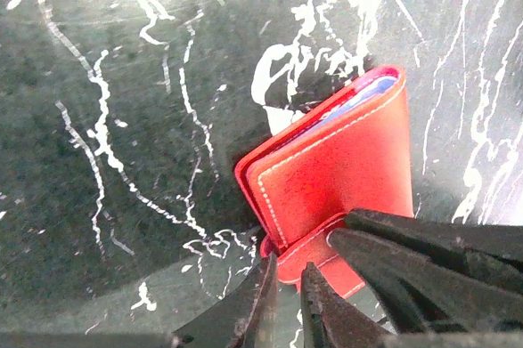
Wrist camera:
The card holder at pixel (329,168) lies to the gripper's right.
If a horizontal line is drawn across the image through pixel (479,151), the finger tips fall below it.
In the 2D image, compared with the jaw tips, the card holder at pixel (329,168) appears higher.
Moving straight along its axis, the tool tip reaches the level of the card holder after 2.6 centimetres.
